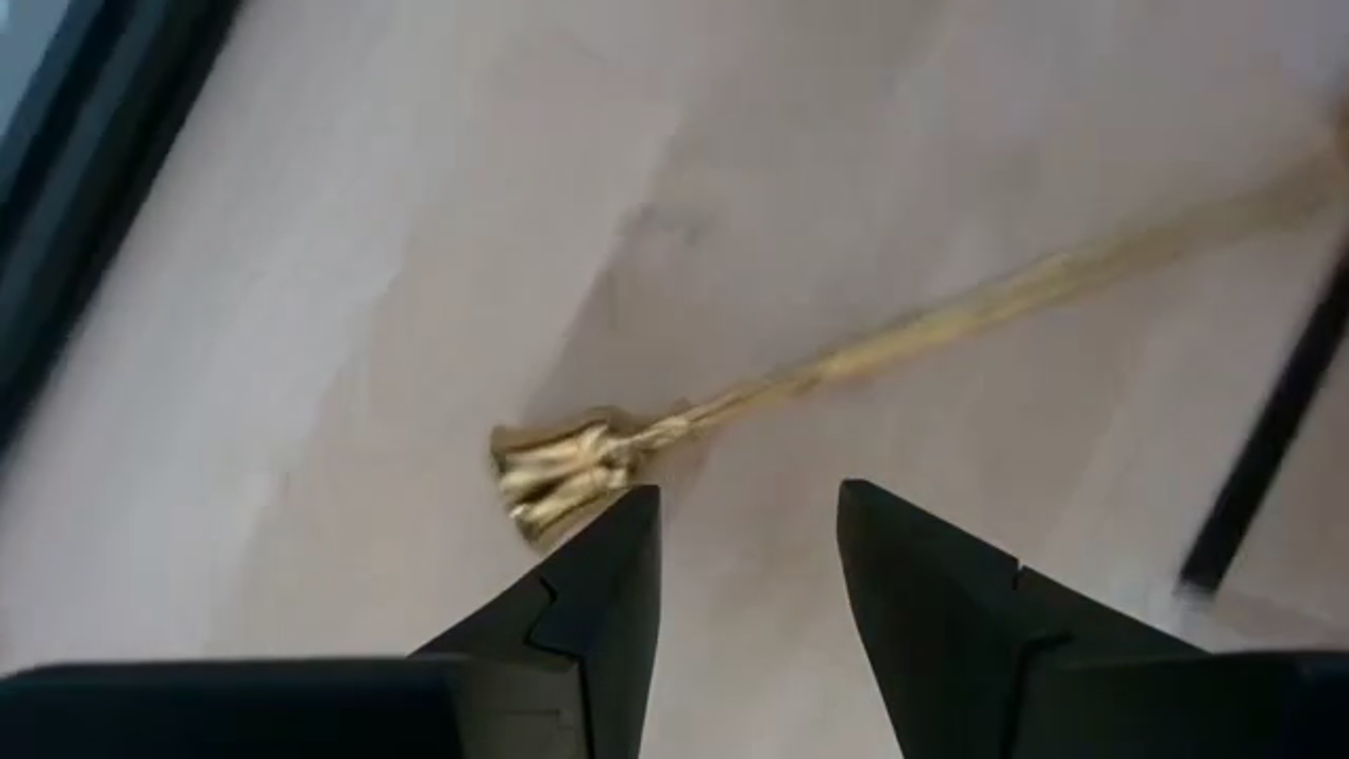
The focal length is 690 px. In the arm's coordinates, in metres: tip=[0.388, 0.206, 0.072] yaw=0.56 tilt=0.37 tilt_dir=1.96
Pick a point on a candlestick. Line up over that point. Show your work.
Candlestick: at (846, 370)
Going straight down, the gripper lands at: (699, 462)
Gap right in the image ≈ 0.039 m
Gap up in the image ≈ 0.025 m
Image right, in the arm's axes = (cos(yaw), sin(yaw)) = (cos(0.56), sin(0.56)) = (0.847, 0.531)
Image up, in the arm's axes = (-sin(yaw), cos(yaw)) = (-0.531, 0.847)
Move = gap right · image right + gap up · image up = 0.039 · (0.847, 0.531) + 0.025 · (-0.531, 0.847) = (0.020, 0.042) m
Goal = tip + move = (0.388, 0.206) + (0.020, 0.042) = (0.408, 0.248) m
Distance to move = √(0.020² + 0.042²) = 0.047 m
Lined up already (within 0.02 m)? 0.047 ≥ 0.02, so no
